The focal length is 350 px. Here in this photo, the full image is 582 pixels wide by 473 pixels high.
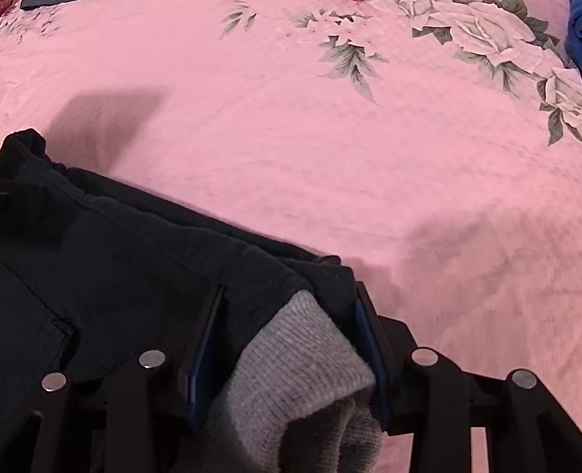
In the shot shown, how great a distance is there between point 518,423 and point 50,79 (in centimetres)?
38.2

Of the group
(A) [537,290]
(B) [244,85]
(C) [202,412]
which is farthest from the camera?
(B) [244,85]

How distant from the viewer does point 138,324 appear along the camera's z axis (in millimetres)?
113

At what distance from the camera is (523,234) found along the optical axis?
0.15 meters

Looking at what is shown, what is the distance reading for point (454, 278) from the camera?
0.14 metres

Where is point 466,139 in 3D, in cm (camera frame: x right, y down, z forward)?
(10.1, -5.3, 17.3)

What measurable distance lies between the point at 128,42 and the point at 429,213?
0.915 feet

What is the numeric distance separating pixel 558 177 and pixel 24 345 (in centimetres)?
28.8

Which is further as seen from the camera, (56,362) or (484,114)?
(484,114)

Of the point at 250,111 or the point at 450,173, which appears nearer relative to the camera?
the point at 450,173

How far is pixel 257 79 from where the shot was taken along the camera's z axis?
0.672 ft

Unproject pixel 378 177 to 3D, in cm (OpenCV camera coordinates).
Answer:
(4.4, -2.9, 16.8)

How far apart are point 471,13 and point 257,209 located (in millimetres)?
254

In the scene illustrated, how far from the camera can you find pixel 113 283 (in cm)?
11.7

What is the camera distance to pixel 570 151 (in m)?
0.17

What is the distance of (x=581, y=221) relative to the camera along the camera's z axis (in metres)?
0.15

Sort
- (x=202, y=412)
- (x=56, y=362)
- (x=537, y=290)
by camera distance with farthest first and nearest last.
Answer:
1. (x=537, y=290)
2. (x=56, y=362)
3. (x=202, y=412)

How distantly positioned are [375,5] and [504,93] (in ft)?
0.42

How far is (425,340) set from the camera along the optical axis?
5.22 inches

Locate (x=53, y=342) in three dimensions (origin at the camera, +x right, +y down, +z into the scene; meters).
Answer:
(-0.095, 0.045, 0.110)

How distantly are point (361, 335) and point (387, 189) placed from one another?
0.09 m

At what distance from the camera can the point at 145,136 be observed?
19.5 cm

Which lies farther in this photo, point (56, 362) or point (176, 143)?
point (176, 143)
